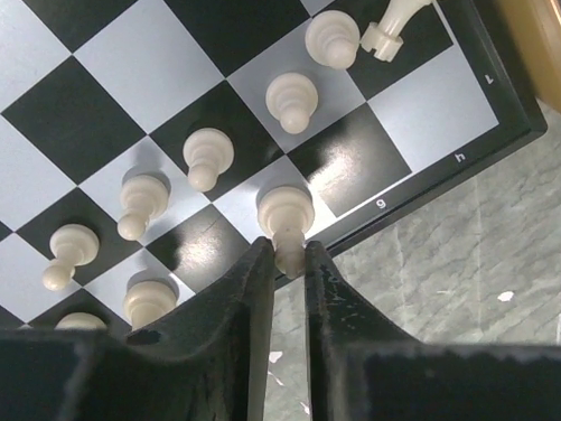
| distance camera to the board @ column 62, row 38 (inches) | 5.4 |
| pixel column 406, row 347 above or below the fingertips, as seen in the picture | below |
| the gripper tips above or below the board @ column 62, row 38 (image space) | below |
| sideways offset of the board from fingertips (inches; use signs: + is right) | -2.6 |
